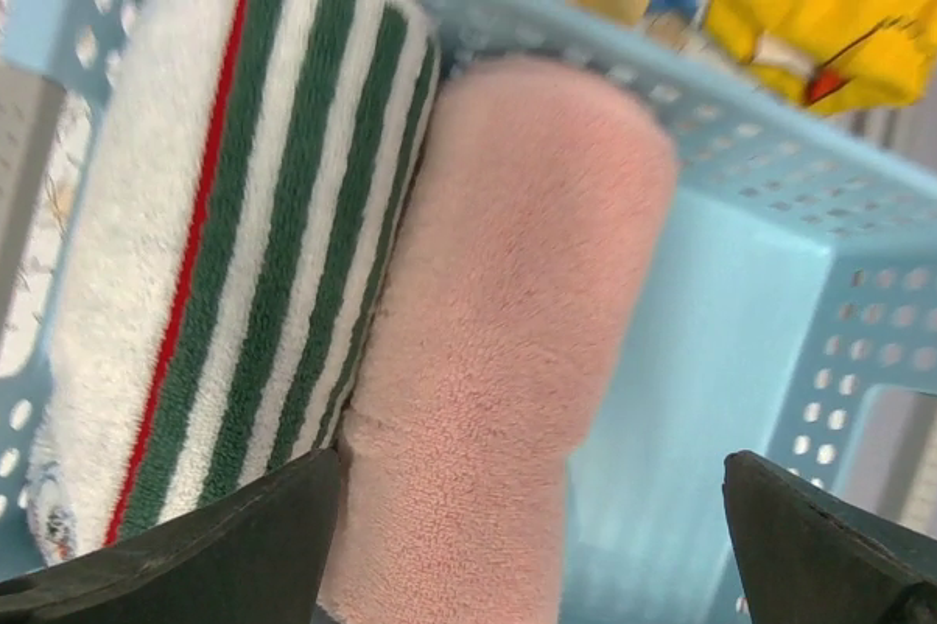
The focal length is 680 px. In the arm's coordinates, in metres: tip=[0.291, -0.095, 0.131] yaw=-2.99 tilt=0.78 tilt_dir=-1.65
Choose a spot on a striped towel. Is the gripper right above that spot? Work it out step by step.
Striped towel: pixel (259, 147)
Going straight down, the gripper lands at: (494, 418)
Offset right in the image: about -0.061 m
Offset up in the image: about 0.074 m
Image right, in the arm's axes = (cos(yaw), sin(yaw)) = (cos(-2.99), sin(-2.99)) = (-0.989, -0.151)
Image up, in the arm's axes = (-sin(yaw), cos(yaw)) = (0.151, -0.989)
Move = offset right * image right + offset up * image up = -0.061 * (-0.989, -0.151) + 0.074 * (0.151, -0.989) = (0.072, -0.064) m
New position = tip + move = (0.291, -0.095) + (0.072, -0.064) = (0.363, -0.159) m
Length of the move = sqrt(0.072^2 + (-0.064)^2) = 0.096 m
Lined up (within 0.02 m)? 0.096 >= 0.02, so no
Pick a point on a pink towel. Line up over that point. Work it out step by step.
Pink towel: pixel (543, 190)
Going straight down, the gripper lands at: (494, 418)
Offset right in the image: about 0.015 m
Offset up in the image: about 0.066 m
Image right, in the arm's axes = (cos(yaw), sin(yaw)) = (cos(-2.99), sin(-2.99)) = (-0.989, -0.151)
Image up, in the arm's axes = (-sin(yaw), cos(yaw)) = (0.151, -0.989)
Move = offset right * image right + offset up * image up = 0.015 * (-0.989, -0.151) + 0.066 * (0.151, -0.989) = (-0.005, -0.068) m
New position = tip + move = (0.291, -0.095) + (-0.005, -0.068) = (0.286, -0.163) m
Length of the move = sqrt((-0.005)^2 + (-0.068)^2) = 0.068 m
Lined up before the move (within 0.02 m)? 0.068 >= 0.02, so no
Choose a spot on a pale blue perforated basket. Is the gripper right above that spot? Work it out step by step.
Pale blue perforated basket: pixel (831, 283)
Going straight down, the gripper lands at: (494, 418)
Offset right in the image: about 0.164 m
Offset up in the image: about 0.041 m
Image right, in the arm's axes = (cos(yaw), sin(yaw)) = (cos(-2.99), sin(-2.99)) = (-0.989, -0.151)
Image up, in the arm's axes = (-sin(yaw), cos(yaw)) = (0.151, -0.989)
Move = offset right * image right + offset up * image up = 0.164 * (-0.989, -0.151) + 0.041 * (0.151, -0.989) = (-0.156, -0.065) m
New position = tip + move = (0.291, -0.095) + (-0.156, -0.065) = (0.135, -0.160) m
Length of the move = sqrt((-0.156)^2 + (-0.065)^2) = 0.169 m
Lined up (within 0.02 m)? 0.169 >= 0.02, so no
